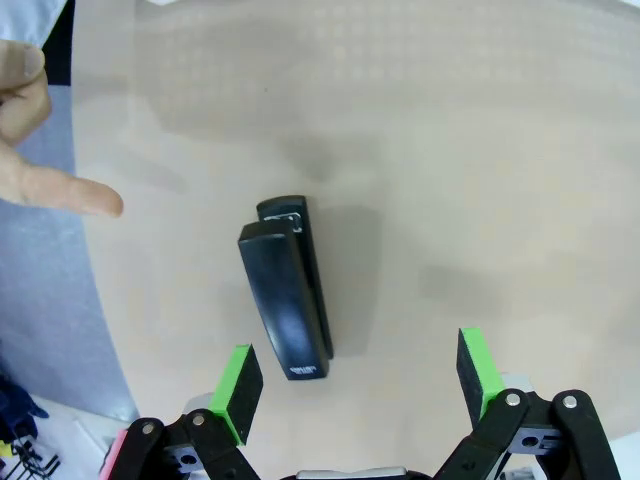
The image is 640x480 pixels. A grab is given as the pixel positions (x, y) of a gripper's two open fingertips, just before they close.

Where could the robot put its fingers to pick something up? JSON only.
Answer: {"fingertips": [[237, 307], [352, 289]]}

